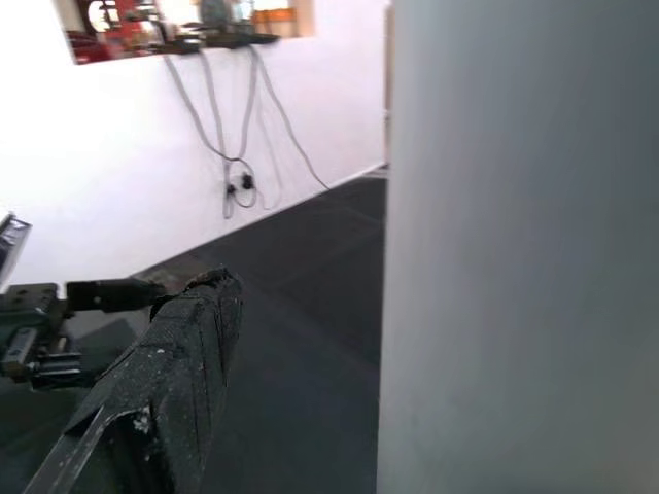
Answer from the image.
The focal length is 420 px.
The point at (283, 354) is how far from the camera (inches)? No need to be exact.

13

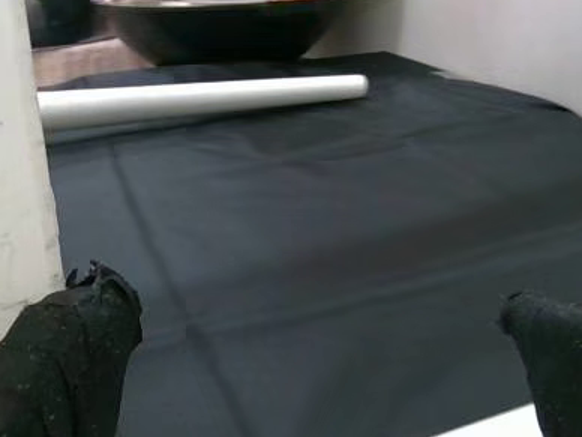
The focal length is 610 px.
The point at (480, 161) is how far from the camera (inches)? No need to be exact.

20

